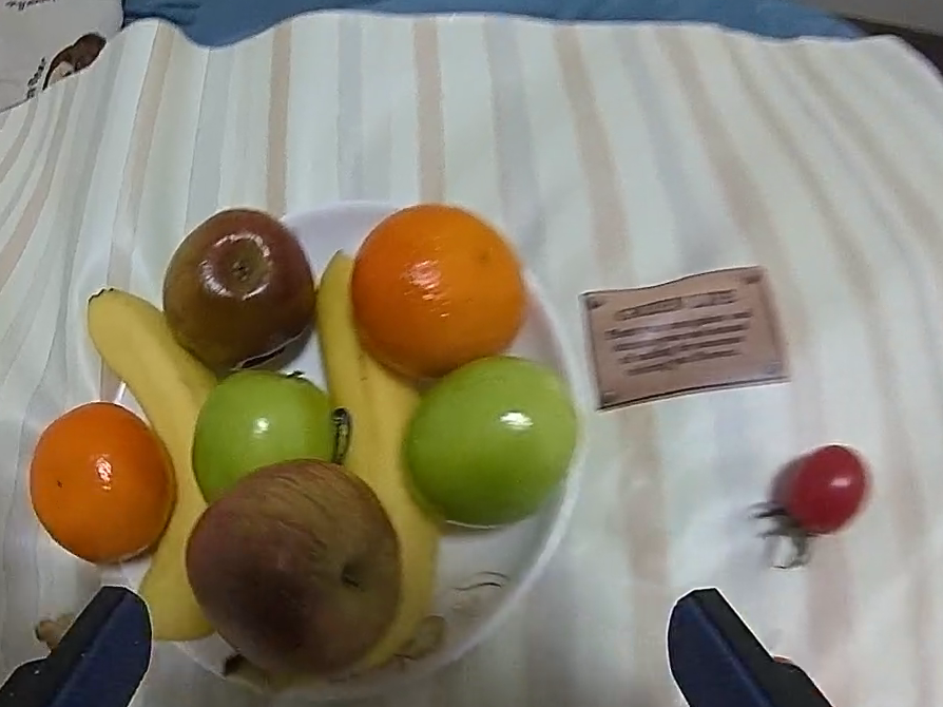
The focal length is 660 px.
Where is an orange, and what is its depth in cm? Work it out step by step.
Pixel: (438, 281)
Edges: (356, 319), (515, 254)
Size in pixels = √((515 - 356)² + (319 - 254)²) = 172 px
True size ≈ 6.1 cm
Depth = focal length × true size / size in pixels = 660 × 6.1 / 172 = 23.4 cm
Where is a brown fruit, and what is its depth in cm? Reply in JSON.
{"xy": [296, 552], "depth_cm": 16.5}
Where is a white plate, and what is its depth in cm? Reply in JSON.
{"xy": [484, 571], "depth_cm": 22.6}
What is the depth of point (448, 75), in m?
0.315
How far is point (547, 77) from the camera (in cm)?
30.4
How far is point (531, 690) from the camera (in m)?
0.205
